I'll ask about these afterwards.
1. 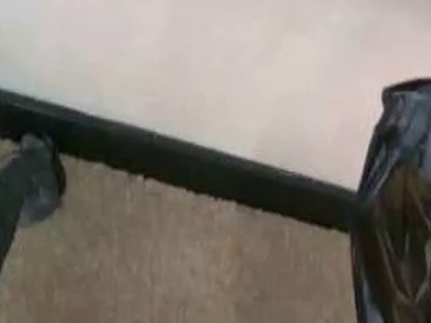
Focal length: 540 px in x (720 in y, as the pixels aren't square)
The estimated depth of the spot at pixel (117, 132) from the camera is 54 centimeters.
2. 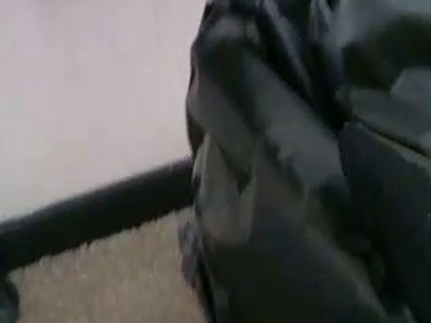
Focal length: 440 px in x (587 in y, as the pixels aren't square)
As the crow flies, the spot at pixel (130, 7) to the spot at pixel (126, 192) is 16 centimeters.
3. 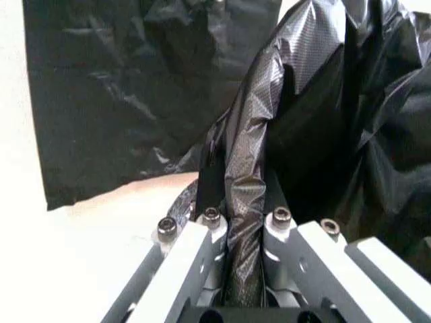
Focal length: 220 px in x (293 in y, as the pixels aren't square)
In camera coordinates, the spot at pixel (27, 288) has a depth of 33 centimeters.
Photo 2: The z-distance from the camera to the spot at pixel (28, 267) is 45 centimeters.
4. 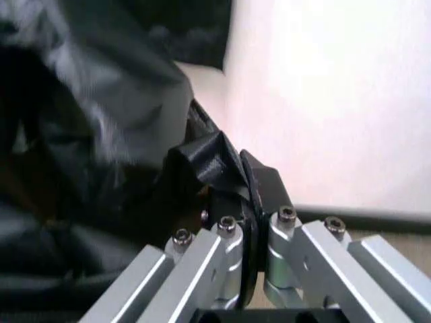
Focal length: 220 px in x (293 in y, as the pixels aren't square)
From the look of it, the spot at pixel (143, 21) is 33 centimeters from the camera.
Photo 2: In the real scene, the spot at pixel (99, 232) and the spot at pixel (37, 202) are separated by 8 centimeters, point to point.
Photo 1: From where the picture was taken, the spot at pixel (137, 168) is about 57 centimeters away.
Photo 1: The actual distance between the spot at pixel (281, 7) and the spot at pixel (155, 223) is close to 22 centimeters.
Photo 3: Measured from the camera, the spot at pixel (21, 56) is 23 centimeters away.
